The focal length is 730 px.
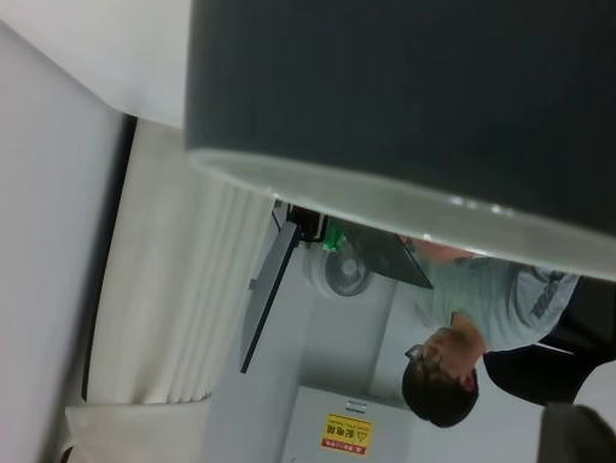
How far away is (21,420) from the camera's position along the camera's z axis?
0.810 meters

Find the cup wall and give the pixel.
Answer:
[457, 67]

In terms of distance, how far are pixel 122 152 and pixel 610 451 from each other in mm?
880

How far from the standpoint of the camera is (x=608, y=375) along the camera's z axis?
299.2cm

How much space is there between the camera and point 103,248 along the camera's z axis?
949mm

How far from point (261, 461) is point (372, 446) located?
544 millimetres

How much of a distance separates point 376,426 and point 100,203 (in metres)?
2.848

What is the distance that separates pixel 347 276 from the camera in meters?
3.461

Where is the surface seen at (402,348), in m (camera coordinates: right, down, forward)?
(0.460, 0.569, 3.534)

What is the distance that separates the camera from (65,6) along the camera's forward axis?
17.68 inches

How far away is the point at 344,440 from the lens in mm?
3514

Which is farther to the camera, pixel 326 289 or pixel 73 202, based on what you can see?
pixel 326 289

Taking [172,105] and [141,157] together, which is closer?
[172,105]

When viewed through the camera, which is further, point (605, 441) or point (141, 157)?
point (141, 157)

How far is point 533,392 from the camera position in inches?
103.59

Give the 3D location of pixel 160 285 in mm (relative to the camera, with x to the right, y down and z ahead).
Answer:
(-181, 67, 905)

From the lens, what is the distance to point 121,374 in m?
0.915

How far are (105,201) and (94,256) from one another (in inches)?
2.82
